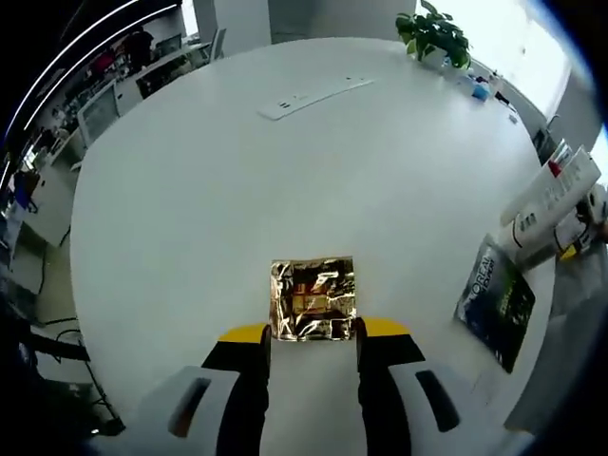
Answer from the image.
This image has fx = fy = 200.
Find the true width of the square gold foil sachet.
around 5.8 cm
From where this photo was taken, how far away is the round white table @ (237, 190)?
around 20.7 cm
